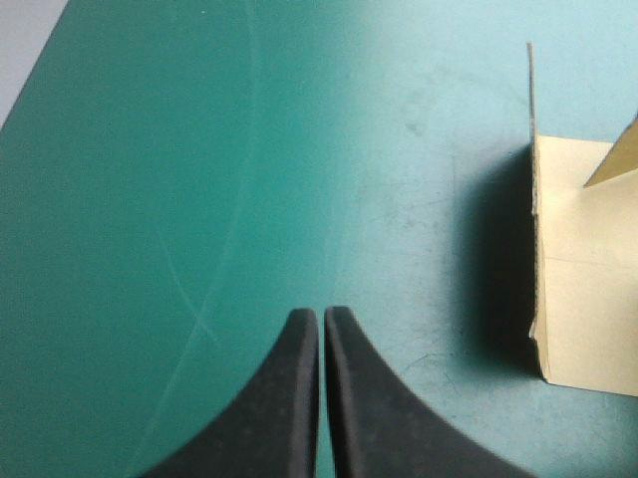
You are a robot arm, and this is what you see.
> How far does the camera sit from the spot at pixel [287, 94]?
40.4 centimetres from the camera.
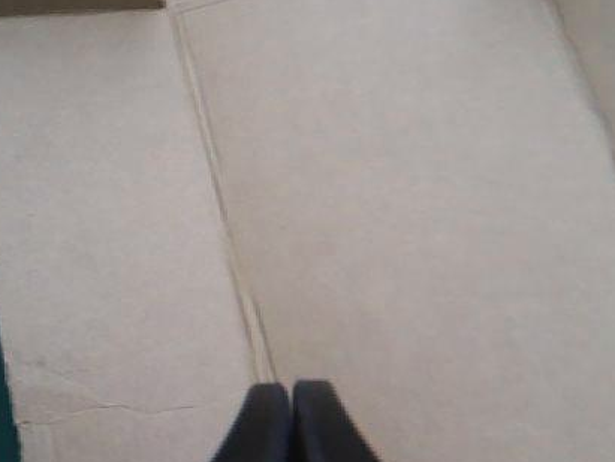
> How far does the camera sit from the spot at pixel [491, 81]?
35.6 centimetres from the camera.
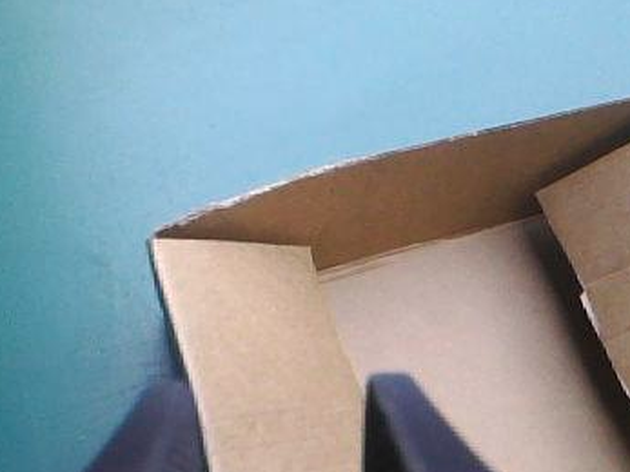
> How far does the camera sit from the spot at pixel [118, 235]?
49.2 centimetres from the camera.
